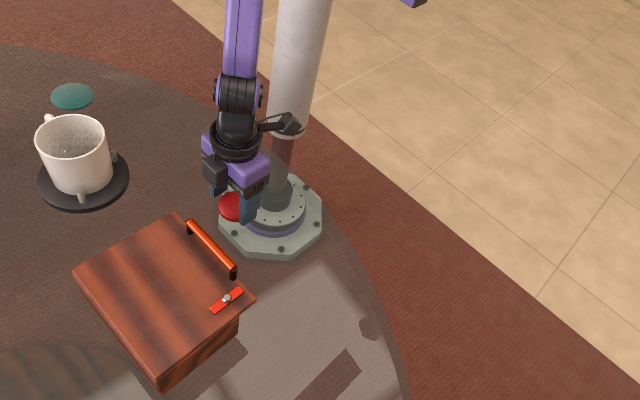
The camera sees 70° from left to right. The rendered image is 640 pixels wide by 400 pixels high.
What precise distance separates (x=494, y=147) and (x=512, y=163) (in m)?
0.11

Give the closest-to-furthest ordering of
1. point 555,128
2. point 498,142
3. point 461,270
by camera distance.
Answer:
point 461,270 → point 498,142 → point 555,128

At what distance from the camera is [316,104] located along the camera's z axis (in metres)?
2.06

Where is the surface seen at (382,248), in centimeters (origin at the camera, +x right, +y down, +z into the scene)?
(22.4, 17.4, 163.8)

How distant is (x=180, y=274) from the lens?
57.8 centimetres

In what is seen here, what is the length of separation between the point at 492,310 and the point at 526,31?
201.6 cm

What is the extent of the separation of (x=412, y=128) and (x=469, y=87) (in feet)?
1.68

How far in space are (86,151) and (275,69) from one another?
1.699ft

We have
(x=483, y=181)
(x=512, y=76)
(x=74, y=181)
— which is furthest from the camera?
(x=512, y=76)

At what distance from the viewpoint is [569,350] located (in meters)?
1.52

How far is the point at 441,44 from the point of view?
2.55 metres

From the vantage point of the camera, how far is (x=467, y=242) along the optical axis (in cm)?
173.0

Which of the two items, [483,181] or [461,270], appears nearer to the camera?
[461,270]

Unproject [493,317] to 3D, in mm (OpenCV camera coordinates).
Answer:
(588, 398, 1547)

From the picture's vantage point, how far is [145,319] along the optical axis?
1.756 ft

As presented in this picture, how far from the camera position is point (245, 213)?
674 mm

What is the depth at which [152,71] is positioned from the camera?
1.99 metres

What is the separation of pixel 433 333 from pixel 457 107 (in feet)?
3.94

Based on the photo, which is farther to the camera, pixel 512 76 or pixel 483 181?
pixel 512 76

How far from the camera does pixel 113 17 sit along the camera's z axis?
216.7cm

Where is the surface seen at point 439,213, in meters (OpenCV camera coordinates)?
(0.469, 0.053, 1.793)

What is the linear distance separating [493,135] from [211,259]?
6.101 feet

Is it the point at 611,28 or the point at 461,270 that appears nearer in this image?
the point at 461,270
